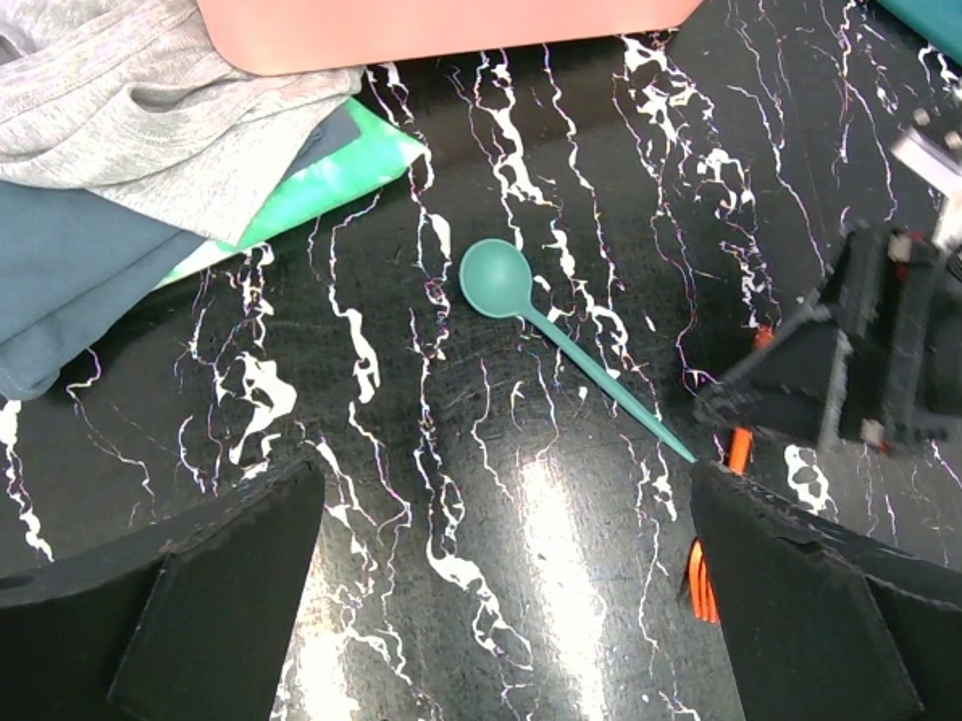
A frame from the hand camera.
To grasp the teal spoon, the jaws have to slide left.
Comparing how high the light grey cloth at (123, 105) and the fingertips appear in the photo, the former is higher.
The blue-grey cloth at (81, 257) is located 259 millimeters from the end effector's fingertips.
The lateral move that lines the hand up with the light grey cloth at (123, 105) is 169 millimeters to the left.
